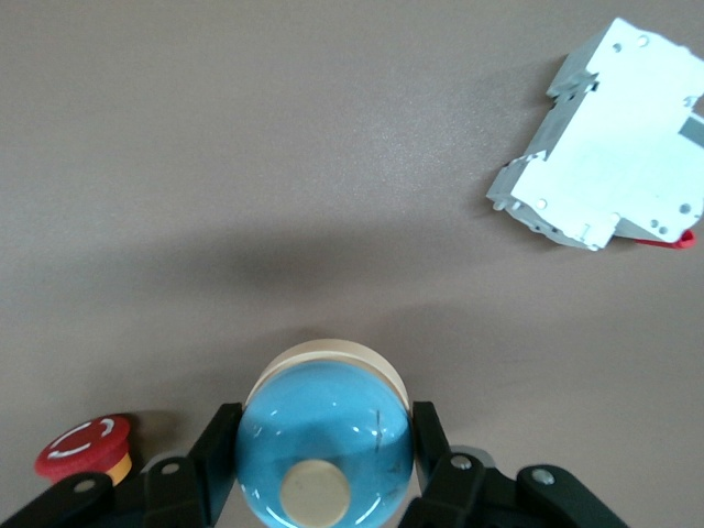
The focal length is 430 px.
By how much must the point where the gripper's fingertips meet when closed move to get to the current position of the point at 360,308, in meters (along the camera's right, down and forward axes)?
(0.014, -0.040, 0.038)

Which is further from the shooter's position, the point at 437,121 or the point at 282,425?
the point at 437,121

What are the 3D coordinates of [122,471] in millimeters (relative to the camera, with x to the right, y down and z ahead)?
(-108, 96, 197)

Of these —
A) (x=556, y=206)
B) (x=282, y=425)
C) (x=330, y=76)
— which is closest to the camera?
(x=282, y=425)

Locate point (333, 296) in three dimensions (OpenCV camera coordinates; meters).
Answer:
(-0.010, 0.014, 0.201)

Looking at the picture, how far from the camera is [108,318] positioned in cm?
20.4

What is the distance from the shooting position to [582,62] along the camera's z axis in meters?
0.16

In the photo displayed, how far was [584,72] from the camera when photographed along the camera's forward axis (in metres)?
0.16

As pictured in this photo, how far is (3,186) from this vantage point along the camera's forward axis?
0.642 feet

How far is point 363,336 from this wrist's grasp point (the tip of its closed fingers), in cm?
5.0

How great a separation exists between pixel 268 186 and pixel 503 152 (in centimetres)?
10.7

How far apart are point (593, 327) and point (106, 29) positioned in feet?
0.86

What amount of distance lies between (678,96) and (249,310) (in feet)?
0.64

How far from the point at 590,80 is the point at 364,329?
13.8 centimetres

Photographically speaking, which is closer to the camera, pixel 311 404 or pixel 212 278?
pixel 311 404

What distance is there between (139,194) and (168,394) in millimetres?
98

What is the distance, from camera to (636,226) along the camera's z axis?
16.3 cm

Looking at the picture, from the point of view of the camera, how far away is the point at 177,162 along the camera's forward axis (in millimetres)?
193

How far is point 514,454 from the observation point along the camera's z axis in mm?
211

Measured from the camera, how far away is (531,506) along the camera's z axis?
0.320 ft

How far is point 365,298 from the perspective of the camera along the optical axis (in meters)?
0.20

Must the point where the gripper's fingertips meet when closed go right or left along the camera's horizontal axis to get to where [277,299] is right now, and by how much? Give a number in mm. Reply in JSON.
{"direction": "left", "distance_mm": 25}

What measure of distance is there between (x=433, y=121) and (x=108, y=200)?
15.4 centimetres

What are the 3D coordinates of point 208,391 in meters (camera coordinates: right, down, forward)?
(-0.072, 0.061, 0.208)

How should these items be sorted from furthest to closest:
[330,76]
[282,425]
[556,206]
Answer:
[330,76], [556,206], [282,425]

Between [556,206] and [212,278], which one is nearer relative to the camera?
[556,206]

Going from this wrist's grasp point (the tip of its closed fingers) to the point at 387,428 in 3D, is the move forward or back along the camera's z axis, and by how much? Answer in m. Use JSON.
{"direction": "back", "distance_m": 0.035}
